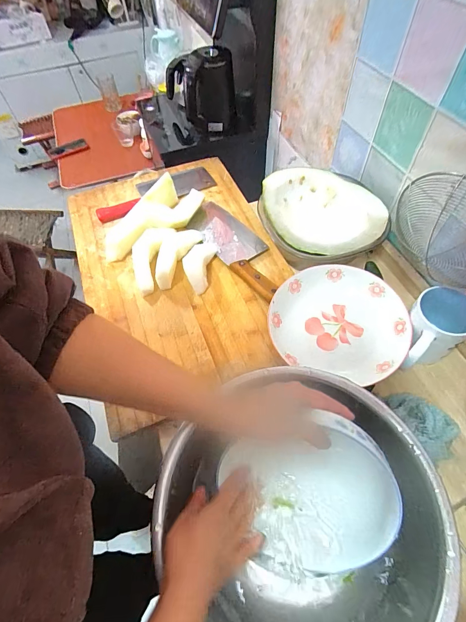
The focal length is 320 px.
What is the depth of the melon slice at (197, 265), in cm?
57.5
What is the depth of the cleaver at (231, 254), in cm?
60.0
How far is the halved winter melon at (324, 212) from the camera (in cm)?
58.3
